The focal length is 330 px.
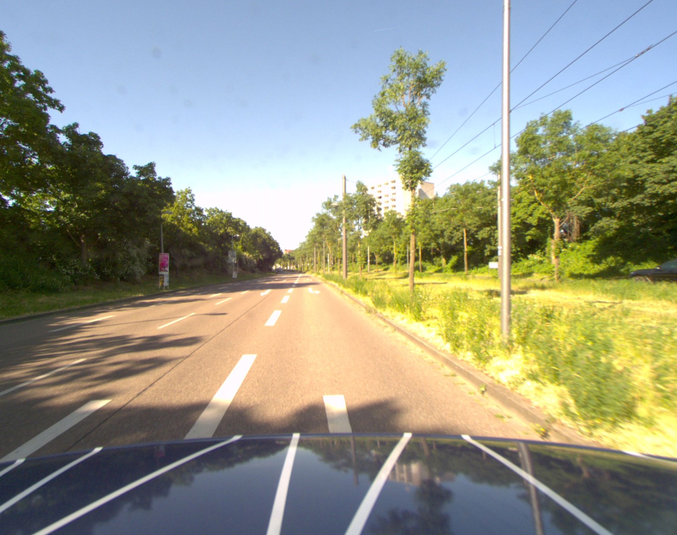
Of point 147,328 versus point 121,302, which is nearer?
point 147,328

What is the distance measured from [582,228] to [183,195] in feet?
144

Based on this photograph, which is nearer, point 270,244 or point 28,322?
point 28,322

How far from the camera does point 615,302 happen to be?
12563 mm

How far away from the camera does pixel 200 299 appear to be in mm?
17559

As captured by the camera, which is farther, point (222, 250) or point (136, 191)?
point (222, 250)

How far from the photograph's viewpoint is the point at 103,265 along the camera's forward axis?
82.2 ft

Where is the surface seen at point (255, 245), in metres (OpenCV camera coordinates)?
(-19.07, -4.78, 71.39)

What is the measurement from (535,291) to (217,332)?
47.8 ft

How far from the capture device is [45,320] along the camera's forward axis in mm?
11070

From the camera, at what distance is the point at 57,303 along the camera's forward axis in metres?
14.1

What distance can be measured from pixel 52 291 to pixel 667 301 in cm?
2533

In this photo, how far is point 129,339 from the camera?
25.4ft

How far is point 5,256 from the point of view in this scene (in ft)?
51.9

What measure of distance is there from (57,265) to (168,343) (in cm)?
1746

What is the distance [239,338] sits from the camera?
778cm

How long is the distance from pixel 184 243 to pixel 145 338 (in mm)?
27827

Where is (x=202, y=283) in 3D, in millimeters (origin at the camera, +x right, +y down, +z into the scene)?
(-13996, 1674, 31924)

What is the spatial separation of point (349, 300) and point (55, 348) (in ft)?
35.3

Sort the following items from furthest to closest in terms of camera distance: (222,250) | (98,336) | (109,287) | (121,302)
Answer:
(222,250)
(109,287)
(121,302)
(98,336)

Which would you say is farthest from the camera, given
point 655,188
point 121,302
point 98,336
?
point 655,188

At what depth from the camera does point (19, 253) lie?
1639cm

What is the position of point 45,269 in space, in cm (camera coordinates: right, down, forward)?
(-1892, 10, 1887)
